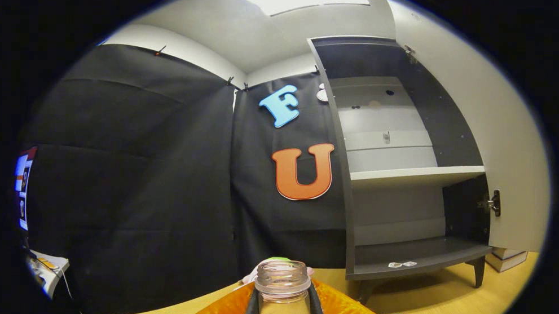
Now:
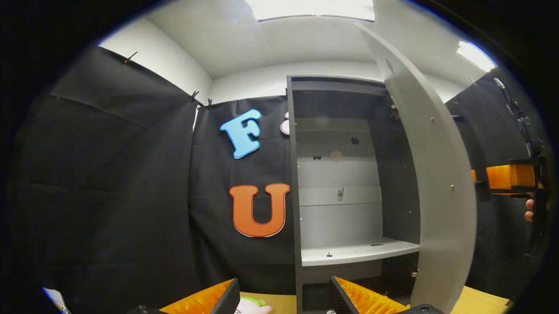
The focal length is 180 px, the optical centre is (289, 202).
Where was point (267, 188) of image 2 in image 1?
[311, 149]
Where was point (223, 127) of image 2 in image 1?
[262, 103]
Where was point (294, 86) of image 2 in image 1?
[317, 45]
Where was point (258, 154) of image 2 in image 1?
[298, 121]
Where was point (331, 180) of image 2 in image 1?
[374, 125]
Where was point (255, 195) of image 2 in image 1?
[299, 157]
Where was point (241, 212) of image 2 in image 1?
[285, 175]
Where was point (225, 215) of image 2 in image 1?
[268, 180]
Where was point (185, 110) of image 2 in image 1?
[223, 92]
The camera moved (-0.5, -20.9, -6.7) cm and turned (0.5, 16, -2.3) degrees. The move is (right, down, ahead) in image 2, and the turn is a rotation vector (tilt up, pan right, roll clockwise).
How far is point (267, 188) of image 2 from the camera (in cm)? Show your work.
In image 1: (311, 149)
Lens distortion: too large to triangulate
Estimated depth ≈ 91.8 cm
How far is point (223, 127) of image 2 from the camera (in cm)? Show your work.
In image 1: (262, 103)
Lens distortion: too large to triangulate
Estimated depth ≈ 101.3 cm
